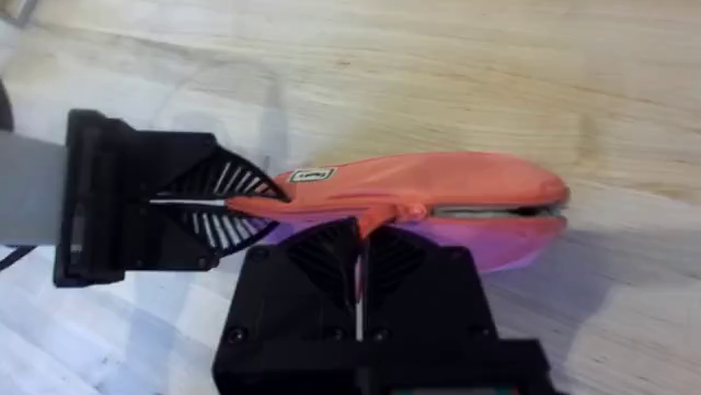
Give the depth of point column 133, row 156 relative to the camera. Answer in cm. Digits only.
24
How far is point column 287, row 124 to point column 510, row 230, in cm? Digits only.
23
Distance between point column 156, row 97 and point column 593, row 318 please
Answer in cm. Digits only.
46
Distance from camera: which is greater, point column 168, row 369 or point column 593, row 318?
point column 168, row 369
